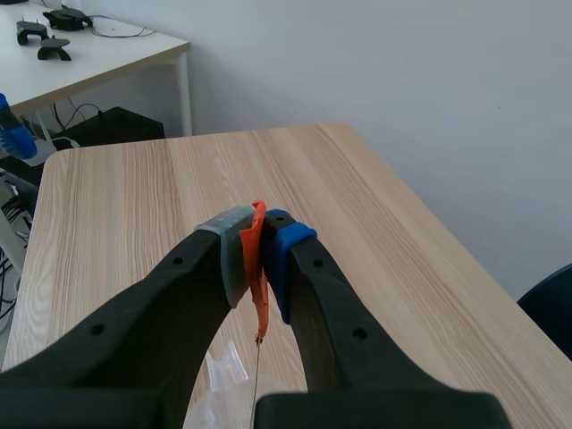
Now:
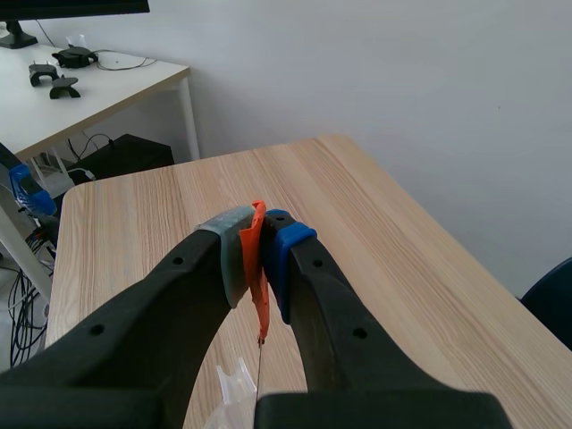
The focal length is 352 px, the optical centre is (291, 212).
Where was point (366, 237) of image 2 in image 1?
[365, 228]
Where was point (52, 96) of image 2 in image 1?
[40, 57]
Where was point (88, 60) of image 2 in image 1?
[82, 24]
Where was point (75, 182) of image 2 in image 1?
[59, 149]
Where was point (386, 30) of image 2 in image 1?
[397, 21]
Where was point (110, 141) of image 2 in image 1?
[99, 113]
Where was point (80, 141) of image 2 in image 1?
[67, 111]
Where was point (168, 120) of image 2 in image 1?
[162, 96]
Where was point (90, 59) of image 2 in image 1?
[84, 23]
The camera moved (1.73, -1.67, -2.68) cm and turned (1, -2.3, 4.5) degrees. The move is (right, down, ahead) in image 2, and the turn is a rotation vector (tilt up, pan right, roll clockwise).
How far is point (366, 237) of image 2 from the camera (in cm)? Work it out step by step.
Same point in image 1: (365, 228)
Lens distortion: small
Without the rotation = (365, 228) rotated by (-1, 2.3, -4.5) degrees = (381, 228)
Disparity in x = 381 - 366 = 15 px
Pixels from centre = 381 - 291 = 90 px
Depth = (focal length * move right - pixels from centre * move ahead) / disparity = (352 * 1.73 - 90 * (-2.68)) / 15 = (608.96 - (-241.2)) / 15 = 850.16 / 15 = 56.7 cm
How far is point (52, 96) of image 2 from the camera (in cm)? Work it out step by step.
Same point in image 1: (40, 57)
Lens distortion: small
Without the rotation = (40, 57) rotated by (-1, 2.3, -4.5) degrees = (52, 87)
Disparity in y = 87 - 96 = -9 px, too small to triangulate
Estimated depth ~ 93.6 cm
